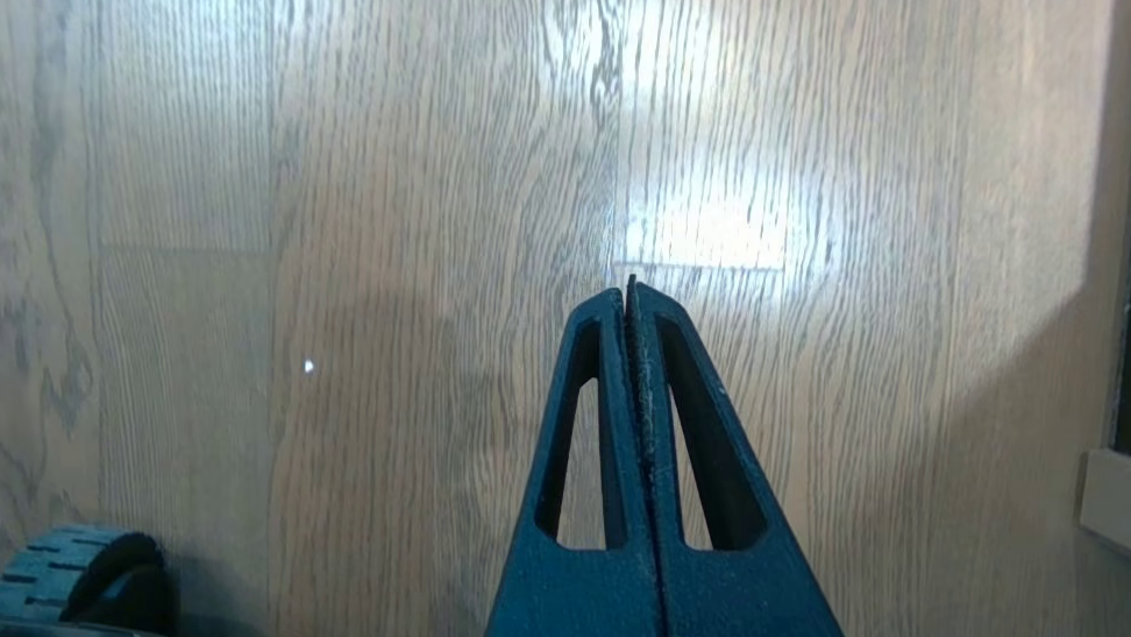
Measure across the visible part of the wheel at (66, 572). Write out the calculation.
Physical size ≈ 10.8 cm
Edges: (7, 566), (171, 584)
Size in pixels = √((171 − 7)² + (584 − 566)²) = 165 px
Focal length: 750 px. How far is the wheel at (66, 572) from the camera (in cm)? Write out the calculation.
Distance from the camera = focal length × physical size / size in pixels = 750 × 10.8 / 165 = 49.1 cm
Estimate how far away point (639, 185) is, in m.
0.549
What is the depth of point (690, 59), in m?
0.543
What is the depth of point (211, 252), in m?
0.558
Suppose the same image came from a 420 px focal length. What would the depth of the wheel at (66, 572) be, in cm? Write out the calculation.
Distance from the camera = focal length × physical size / size in pixels = 420 × 10.8 / 165 = 27.5 cm
